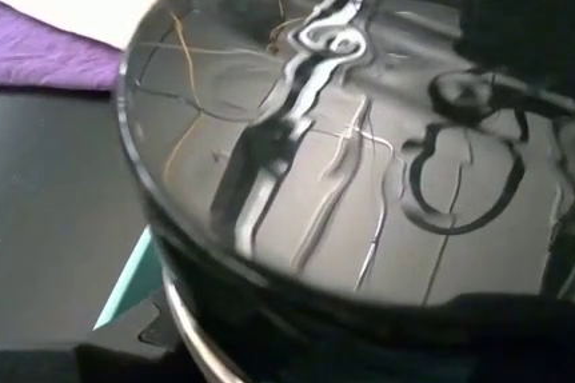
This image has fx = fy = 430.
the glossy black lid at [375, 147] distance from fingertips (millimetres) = 44
